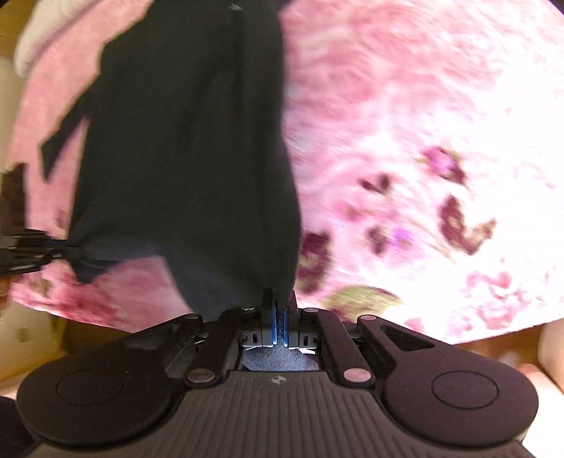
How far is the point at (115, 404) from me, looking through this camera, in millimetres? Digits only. 42
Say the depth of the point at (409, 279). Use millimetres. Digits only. 223
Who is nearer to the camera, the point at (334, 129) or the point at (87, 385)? point at (87, 385)
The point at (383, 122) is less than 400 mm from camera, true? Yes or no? yes
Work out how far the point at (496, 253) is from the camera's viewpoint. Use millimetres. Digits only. 192
